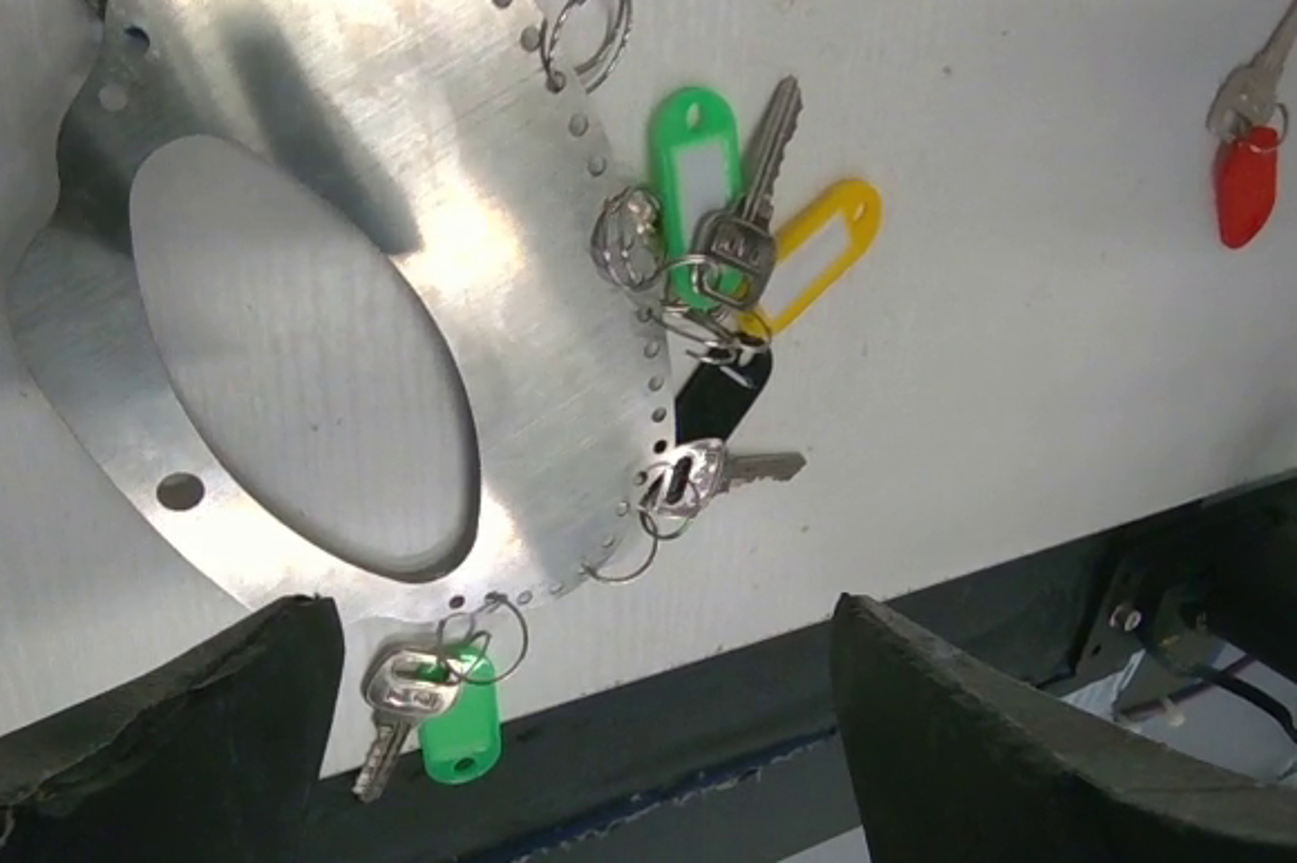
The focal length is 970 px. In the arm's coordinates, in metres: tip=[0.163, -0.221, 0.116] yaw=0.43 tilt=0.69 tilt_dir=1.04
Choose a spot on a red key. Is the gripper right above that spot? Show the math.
Red key: pixel (1244, 162)
Going straight down, the gripper lands at: (366, 422)
Gap right in the picture ≈ 0.283 m
Gap up in the picture ≈ 0.035 m
Picture right, in the arm's axes = (cos(yaw), sin(yaw)) = (cos(0.43), sin(0.43)) = (0.909, 0.417)
Picture up, in the arm's axes = (-sin(yaw), cos(yaw)) = (-0.417, 0.909)
Move = gap right * picture right + gap up * picture up = 0.283 * (0.909, 0.417) + 0.035 * (-0.417, 0.909) = (0.243, 0.150) m
Goal = tip + move = (0.163, -0.221) + (0.243, 0.150) = (0.406, -0.071) m
Length of the move = sqrt(0.243^2 + 0.150^2) = 0.286 m
Lined up (within 0.02 m)? 0.286 >= 0.02, so no
